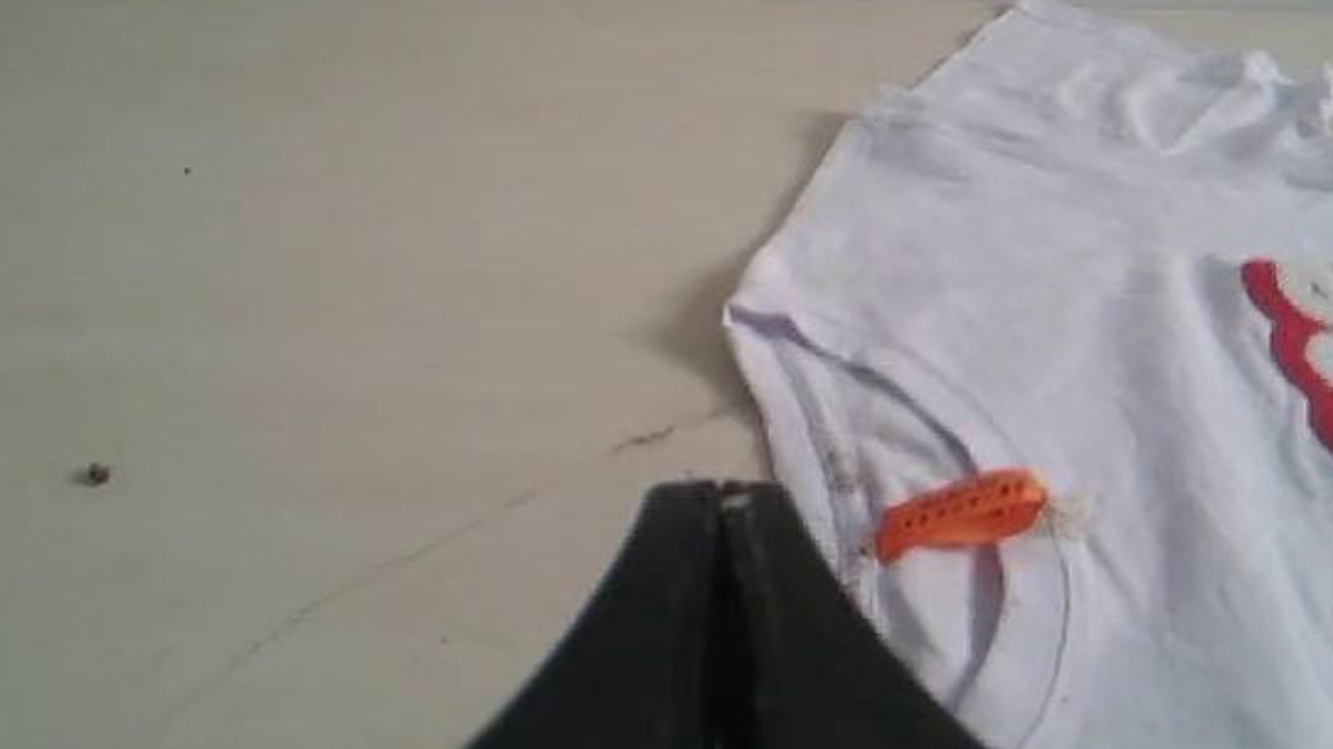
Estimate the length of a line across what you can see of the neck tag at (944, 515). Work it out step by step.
Real span ≈ 4.8 cm
Opposite edges: (879, 526), (1047, 498)
Span in pixels = √((1047 - 879)² + (526 - 498)²) = 170 px
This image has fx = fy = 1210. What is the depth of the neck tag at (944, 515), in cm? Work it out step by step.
Depth = focal length · real span / span in pixels = 1210 · 4.8 / 170 = 34.2 cm
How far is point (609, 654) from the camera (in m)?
0.08
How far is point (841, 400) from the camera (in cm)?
39.8
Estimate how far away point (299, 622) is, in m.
0.32
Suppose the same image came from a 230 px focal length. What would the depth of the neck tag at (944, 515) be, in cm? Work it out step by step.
Depth = focal length · real span / span in pixels = 230 · 4.8 / 170 = 6.5 cm
